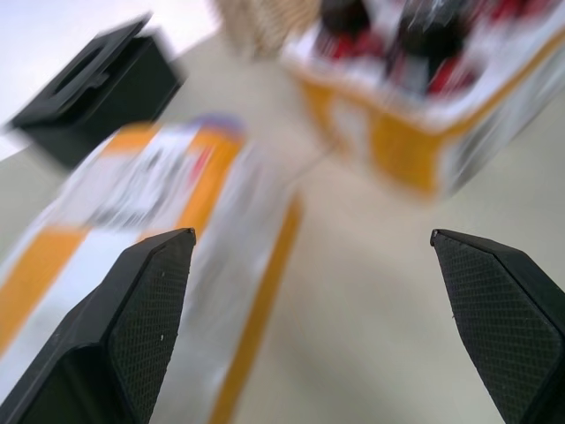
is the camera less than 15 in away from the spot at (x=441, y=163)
Yes

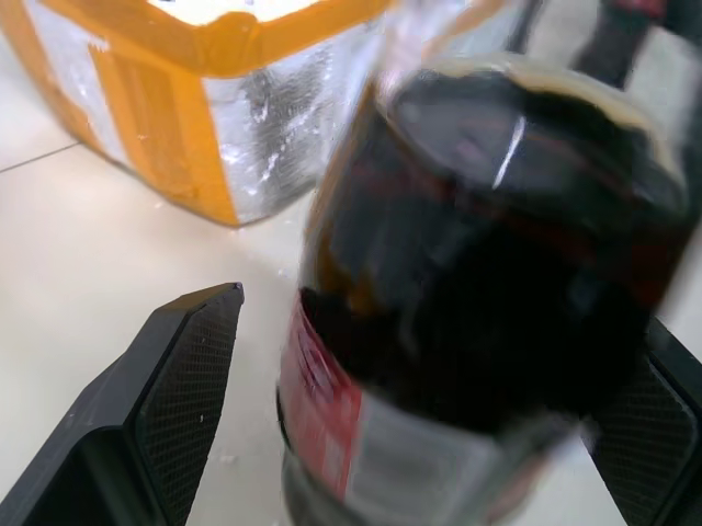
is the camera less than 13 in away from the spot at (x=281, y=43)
Yes

